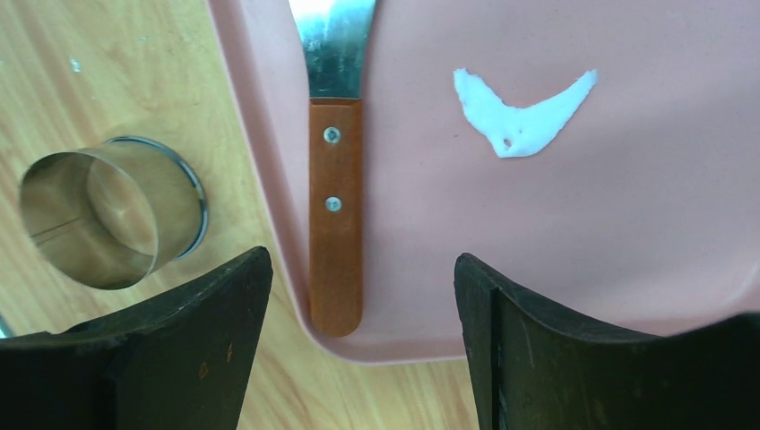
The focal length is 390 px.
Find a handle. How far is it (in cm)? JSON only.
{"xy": [336, 152], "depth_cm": 16.5}
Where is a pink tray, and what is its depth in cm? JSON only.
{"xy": [613, 219], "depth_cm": 17.3}
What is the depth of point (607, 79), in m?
0.155
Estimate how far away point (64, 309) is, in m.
0.233
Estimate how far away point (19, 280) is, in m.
0.231
